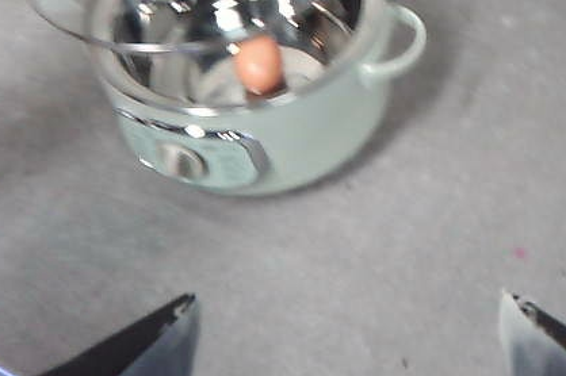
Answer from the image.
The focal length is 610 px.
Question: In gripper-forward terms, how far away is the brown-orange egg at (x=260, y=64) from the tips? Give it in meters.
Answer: 0.40

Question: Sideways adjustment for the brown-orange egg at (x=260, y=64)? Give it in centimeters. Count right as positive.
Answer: -8

